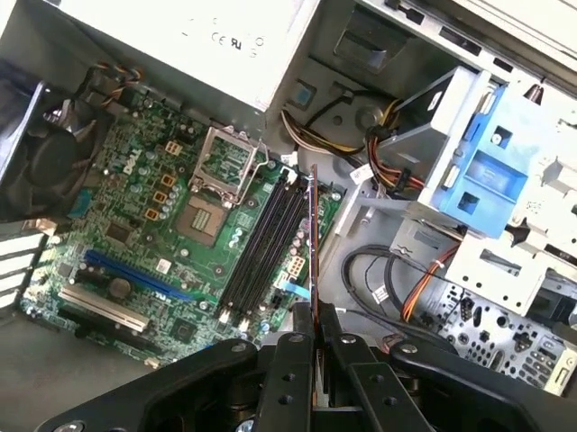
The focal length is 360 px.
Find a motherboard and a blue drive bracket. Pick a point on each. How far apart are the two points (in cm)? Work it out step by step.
Motherboard: at (178, 256), depth ≈ 35.5 cm
Blue drive bracket: at (503, 139), depth ≈ 21.3 cm
Gap in the image plane ≈ 25.4 cm
Depth gap = 35.5 - 21.3 = 14.2 cm
Distance = √(gap in the image plane² + depth gap²) = √(25.4² + 14.2²) = 29.1 cm
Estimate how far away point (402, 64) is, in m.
0.263
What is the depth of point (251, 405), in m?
0.106
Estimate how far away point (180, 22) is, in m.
0.203
